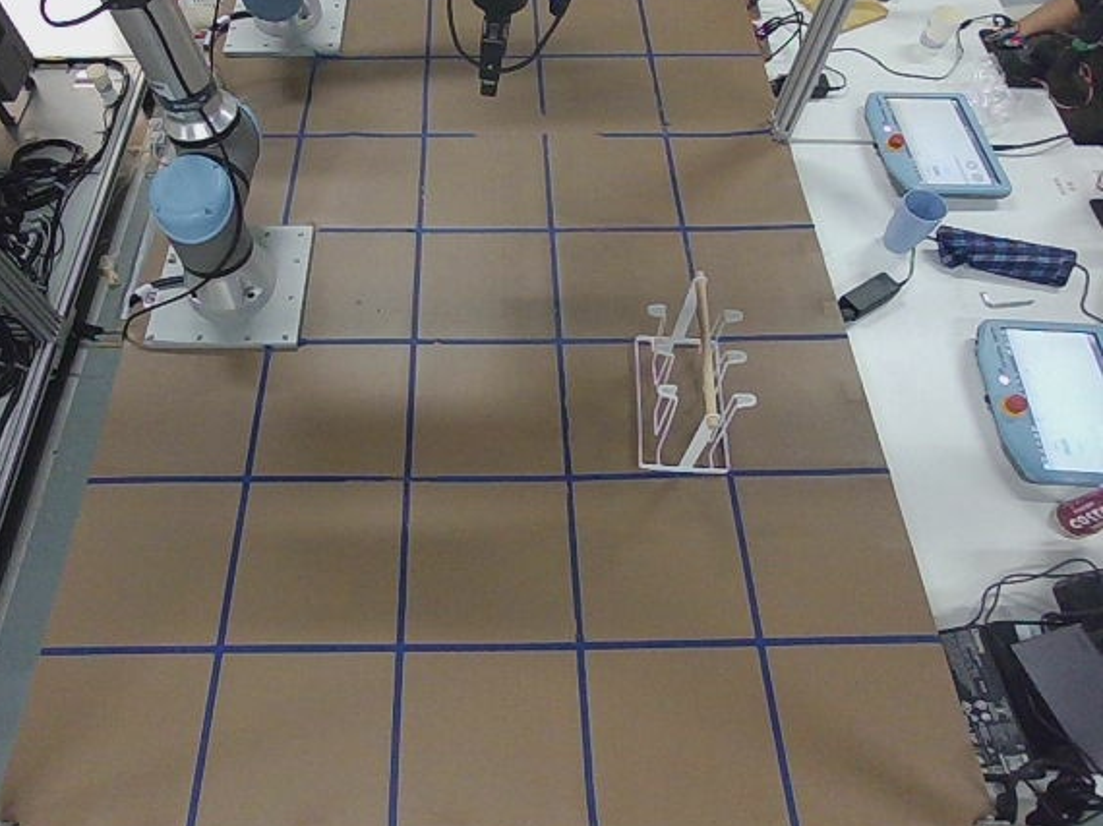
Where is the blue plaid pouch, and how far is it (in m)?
(991, 256), 1.310 m
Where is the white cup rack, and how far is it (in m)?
(685, 411), 1.108 m
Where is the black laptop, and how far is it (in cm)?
(1030, 693), 90.4 cm
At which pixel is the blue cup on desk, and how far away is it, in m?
(922, 209), 1.312 m
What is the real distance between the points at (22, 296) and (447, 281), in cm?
128.5
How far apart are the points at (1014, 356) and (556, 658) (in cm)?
93.6
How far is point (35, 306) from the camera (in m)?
1.905
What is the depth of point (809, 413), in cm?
110.9
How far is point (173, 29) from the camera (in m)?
0.940
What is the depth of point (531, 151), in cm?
139.4
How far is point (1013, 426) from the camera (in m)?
1.143
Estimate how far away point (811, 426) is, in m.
1.094
